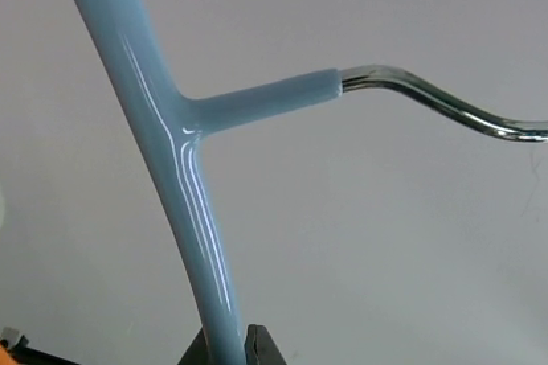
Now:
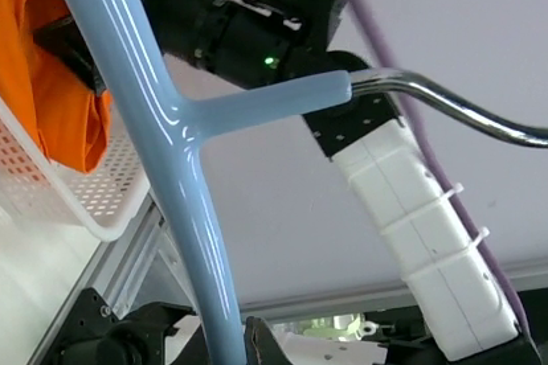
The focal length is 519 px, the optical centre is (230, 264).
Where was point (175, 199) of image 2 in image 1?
moved
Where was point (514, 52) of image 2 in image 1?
[323, 232]
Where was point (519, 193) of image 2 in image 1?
[318, 349]
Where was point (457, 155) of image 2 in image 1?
[270, 306]
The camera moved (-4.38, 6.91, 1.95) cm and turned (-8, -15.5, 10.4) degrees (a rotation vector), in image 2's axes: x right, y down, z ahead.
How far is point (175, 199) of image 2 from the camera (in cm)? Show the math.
Match in image 1: it moved, so can't triangulate
Estimated depth ≈ 7.7 cm
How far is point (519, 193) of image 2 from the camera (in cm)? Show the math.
Match in image 1: (318, 349)
Lens distortion: small
Without the rotation = (318, 349) rotated by (8, 15.5, -10.4) degrees = (480, 248)
Disparity in y = 248 − 193 = 55 px
Pixels from centre = 248 − 264 = -16 px
Depth = (focal length × move down − pixels from centre × move ahead) ÷ disparity = (519 × 6.91 − (-16) × 1.95) ÷ 55 = (3586.29 − (-31.2)) ÷ 55 = 3617.49 ÷ 55 = 65.8 cm
